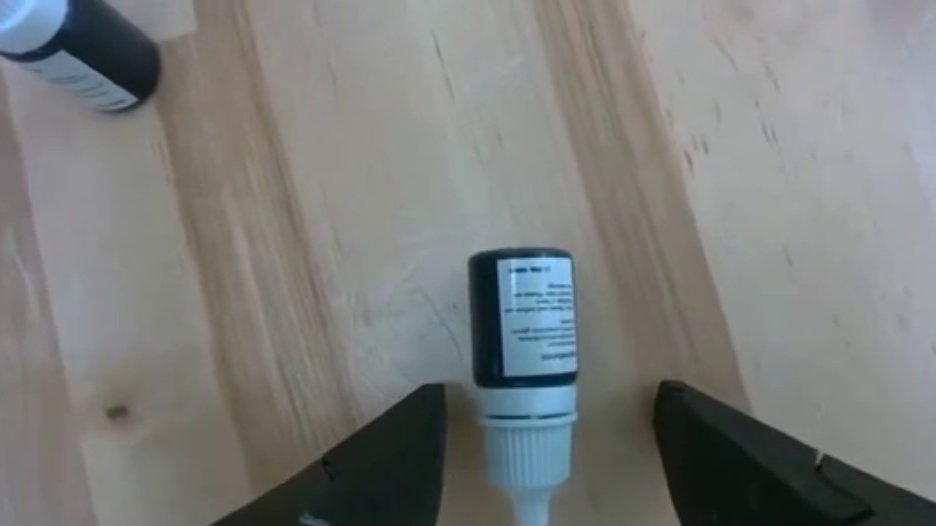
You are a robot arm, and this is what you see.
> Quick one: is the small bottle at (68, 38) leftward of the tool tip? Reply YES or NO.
YES
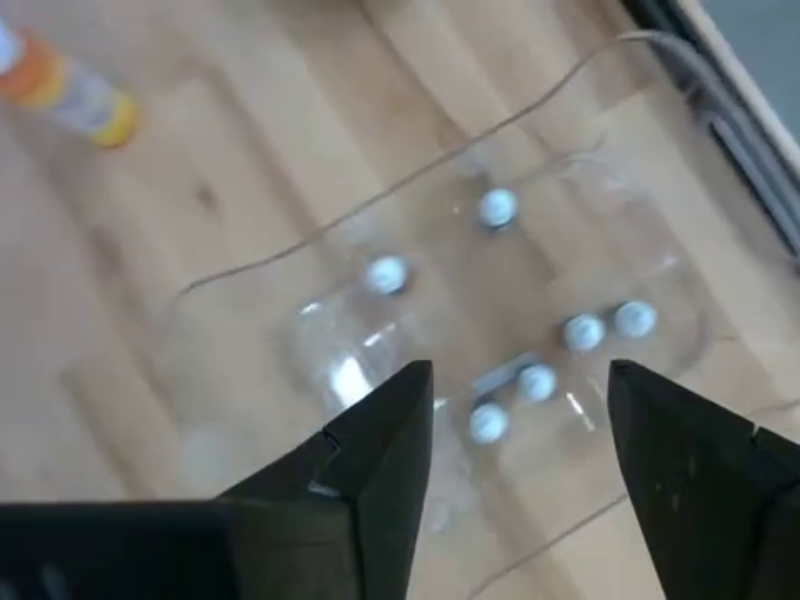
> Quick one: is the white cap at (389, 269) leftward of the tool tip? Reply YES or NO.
YES
